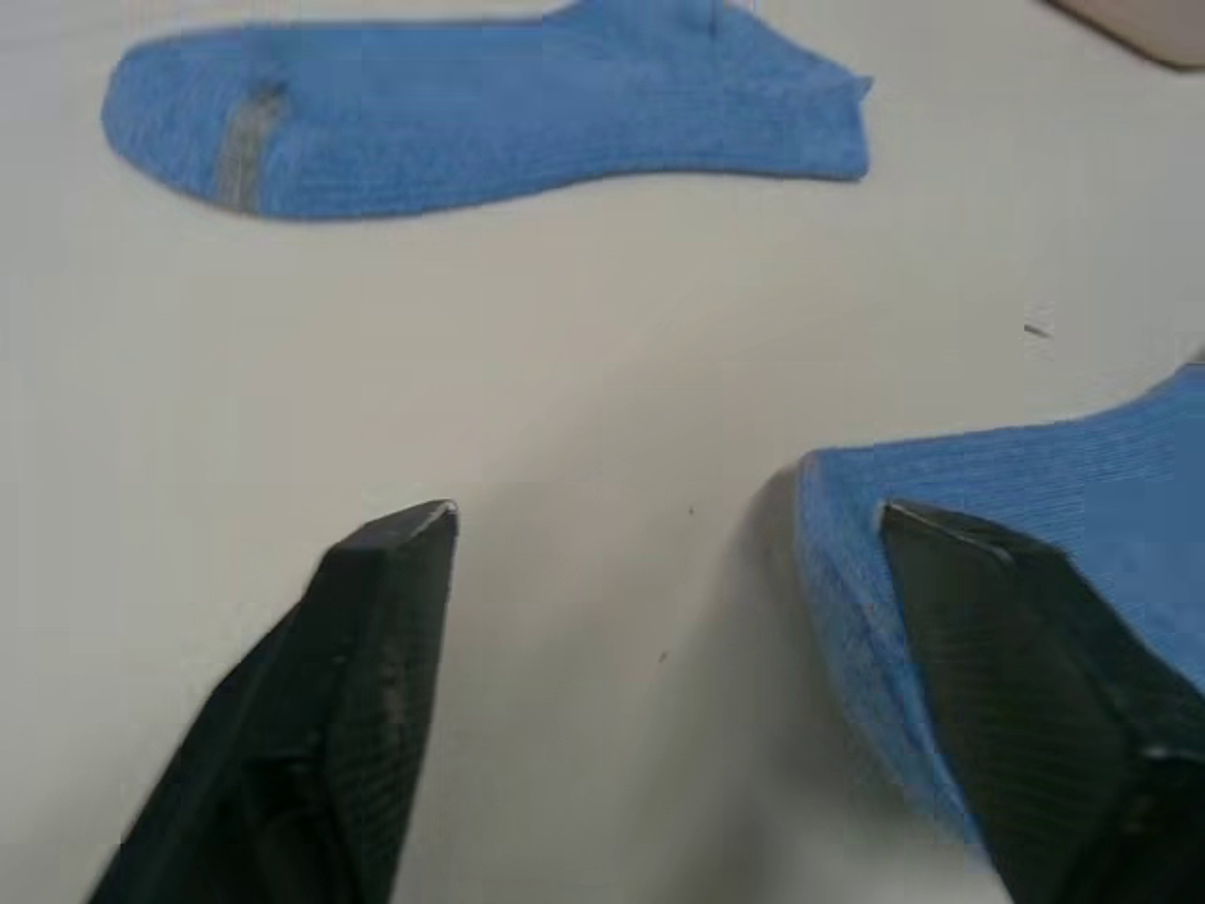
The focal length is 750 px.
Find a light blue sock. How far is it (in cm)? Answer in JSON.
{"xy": [349, 117], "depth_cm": 18.6}
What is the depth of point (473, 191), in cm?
18.2
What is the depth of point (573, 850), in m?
0.108
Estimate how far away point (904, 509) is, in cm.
9.6
